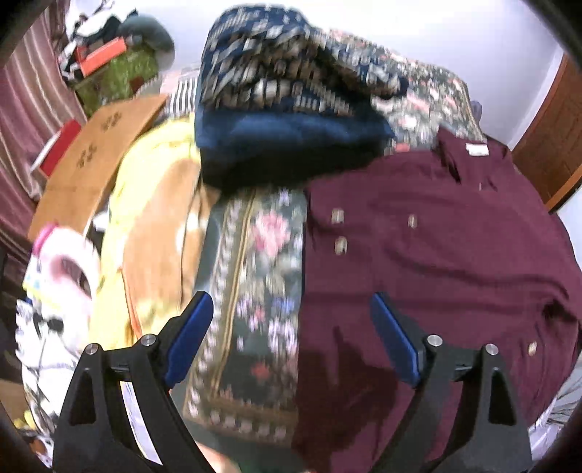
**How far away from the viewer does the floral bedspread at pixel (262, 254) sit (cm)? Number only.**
26.8

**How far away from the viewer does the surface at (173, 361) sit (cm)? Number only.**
6.1

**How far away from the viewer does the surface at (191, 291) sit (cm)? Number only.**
24.6

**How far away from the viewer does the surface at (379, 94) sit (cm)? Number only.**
18.7

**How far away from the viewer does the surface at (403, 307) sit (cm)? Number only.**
16.4

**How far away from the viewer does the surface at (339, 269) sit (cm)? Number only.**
20.6

